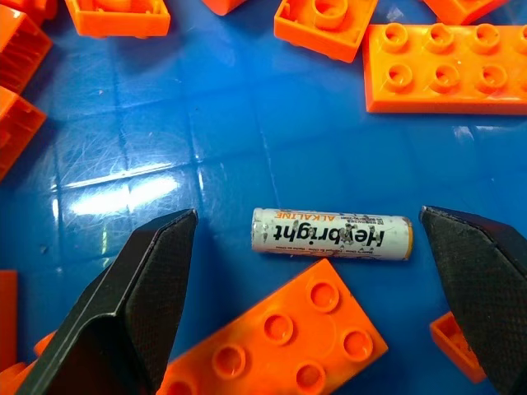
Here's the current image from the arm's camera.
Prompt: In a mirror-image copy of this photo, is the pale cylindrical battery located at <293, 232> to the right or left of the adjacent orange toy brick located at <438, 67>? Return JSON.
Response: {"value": "right"}

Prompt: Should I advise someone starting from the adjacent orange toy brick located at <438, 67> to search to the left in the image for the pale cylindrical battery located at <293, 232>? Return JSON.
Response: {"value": "yes"}

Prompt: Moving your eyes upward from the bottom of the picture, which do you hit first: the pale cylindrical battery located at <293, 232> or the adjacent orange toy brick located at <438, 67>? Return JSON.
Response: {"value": "the pale cylindrical battery"}

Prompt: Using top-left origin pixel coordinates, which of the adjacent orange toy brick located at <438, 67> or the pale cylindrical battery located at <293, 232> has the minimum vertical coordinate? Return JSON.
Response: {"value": "the adjacent orange toy brick"}

